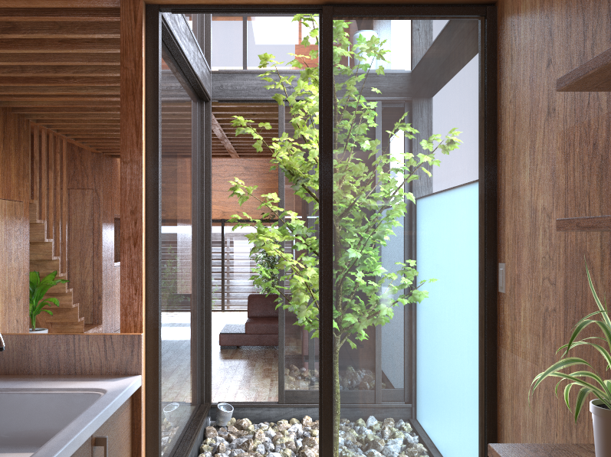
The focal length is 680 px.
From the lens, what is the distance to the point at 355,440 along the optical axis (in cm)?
301

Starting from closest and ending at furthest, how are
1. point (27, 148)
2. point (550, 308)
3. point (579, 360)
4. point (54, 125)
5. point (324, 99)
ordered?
point (579, 360)
point (550, 308)
point (324, 99)
point (27, 148)
point (54, 125)

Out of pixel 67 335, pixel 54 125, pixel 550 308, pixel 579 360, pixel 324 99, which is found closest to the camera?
pixel 579 360

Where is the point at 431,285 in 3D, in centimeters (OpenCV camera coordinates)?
(56, 26, 302)

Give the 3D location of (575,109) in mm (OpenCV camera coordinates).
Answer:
(864, -383, 2206)

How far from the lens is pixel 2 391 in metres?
1.98

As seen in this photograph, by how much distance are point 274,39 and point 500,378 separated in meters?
3.17

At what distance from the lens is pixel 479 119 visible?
9.98ft

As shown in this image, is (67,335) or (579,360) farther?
(67,335)

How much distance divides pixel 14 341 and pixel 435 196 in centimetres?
181

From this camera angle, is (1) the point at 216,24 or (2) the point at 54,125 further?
(2) the point at 54,125

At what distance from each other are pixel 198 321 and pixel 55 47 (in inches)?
82.6

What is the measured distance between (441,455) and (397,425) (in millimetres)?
237

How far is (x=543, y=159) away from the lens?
248 centimetres

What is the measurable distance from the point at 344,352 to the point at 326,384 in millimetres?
162

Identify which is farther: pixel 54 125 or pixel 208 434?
pixel 54 125

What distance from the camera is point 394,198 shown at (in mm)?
3027

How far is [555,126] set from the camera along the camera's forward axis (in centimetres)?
237

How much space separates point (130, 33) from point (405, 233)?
1.50 m

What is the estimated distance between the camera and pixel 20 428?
1.97 m

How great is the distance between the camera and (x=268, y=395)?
5352 mm

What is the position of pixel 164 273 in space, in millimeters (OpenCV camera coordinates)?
(-739, 237, 3537)

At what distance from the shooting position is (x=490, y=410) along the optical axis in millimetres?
3007
